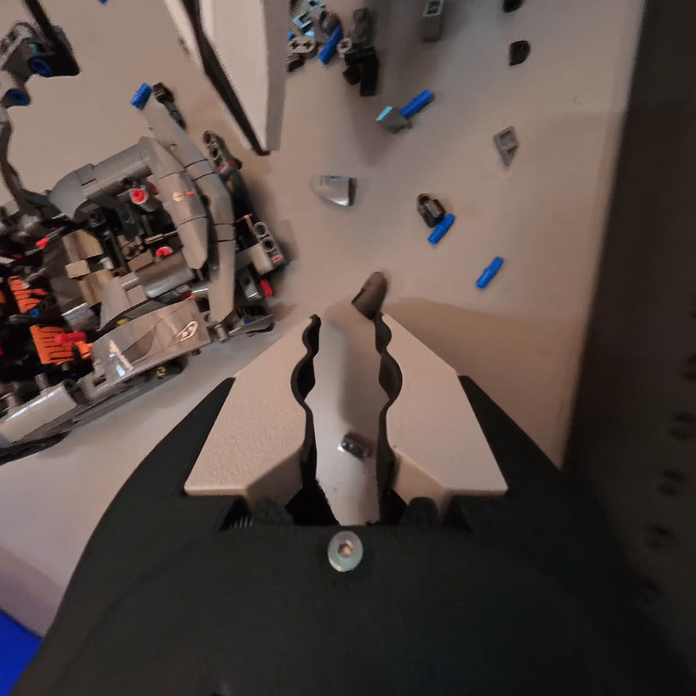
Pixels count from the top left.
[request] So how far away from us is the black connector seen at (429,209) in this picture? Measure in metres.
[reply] 0.133 meters
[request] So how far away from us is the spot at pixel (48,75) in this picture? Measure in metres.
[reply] 0.110 meters
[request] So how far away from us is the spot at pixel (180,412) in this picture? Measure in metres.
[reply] 0.188 meters
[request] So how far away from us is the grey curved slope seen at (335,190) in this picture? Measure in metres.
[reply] 0.151 meters
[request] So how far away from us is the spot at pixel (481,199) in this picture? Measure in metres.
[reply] 0.140 meters
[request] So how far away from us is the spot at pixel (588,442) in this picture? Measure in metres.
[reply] 0.124 meters
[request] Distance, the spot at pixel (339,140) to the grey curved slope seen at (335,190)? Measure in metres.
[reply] 0.030 meters
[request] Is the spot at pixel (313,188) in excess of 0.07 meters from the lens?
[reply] yes
